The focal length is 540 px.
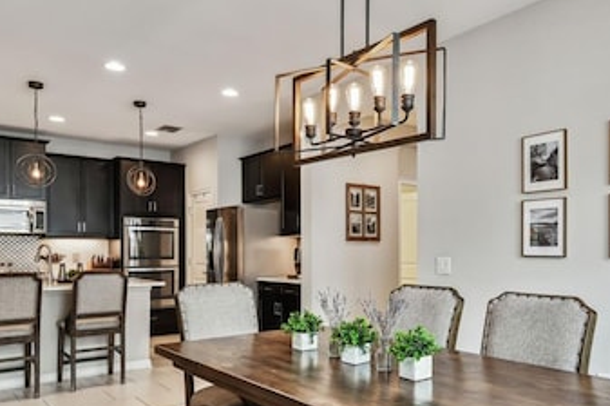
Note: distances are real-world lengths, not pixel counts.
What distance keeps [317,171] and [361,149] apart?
359 centimetres

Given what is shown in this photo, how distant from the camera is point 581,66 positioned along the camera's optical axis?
311cm

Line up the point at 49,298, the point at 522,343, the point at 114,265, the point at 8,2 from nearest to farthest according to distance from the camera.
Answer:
1. the point at 522,343
2. the point at 8,2
3. the point at 49,298
4. the point at 114,265

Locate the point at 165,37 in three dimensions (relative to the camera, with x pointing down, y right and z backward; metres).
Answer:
(-1.17, -0.98, -4.04)

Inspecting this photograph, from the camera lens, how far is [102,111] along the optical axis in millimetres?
6257

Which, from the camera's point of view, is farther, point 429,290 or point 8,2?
point 8,2

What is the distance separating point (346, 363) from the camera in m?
2.19

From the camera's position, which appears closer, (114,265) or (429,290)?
(429,290)

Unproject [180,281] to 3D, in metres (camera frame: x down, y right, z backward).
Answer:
(1.17, -1.80, -8.00)

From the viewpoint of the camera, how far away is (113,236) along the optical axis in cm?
771

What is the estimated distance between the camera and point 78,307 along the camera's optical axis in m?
4.93

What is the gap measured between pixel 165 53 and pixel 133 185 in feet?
6.99

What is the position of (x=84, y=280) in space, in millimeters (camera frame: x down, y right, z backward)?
(696, -1941, -4921)

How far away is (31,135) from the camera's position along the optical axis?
749cm

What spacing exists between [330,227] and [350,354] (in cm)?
381

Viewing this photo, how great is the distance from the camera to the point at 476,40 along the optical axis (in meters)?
3.76

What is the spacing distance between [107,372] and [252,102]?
308 centimetres

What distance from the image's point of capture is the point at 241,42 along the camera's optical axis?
13.5 feet

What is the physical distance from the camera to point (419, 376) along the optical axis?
192cm

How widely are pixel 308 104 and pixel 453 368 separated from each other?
1308mm

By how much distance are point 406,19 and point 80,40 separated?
92.9 inches

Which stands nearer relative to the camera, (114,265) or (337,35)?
(337,35)

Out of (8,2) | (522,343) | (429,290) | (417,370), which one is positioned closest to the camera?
(417,370)
